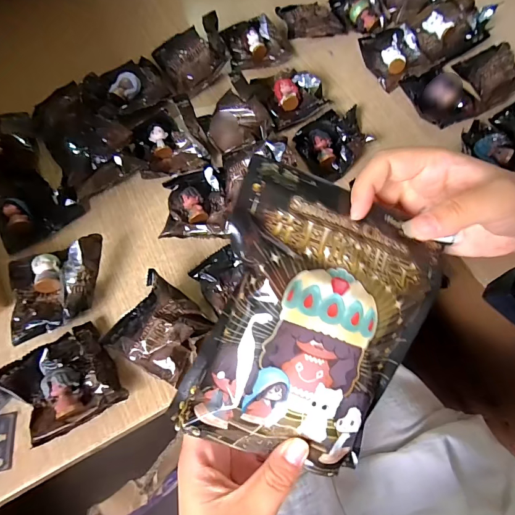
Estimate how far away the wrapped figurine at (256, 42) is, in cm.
48.0
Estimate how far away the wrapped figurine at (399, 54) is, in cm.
47.1
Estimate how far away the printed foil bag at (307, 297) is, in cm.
19.4
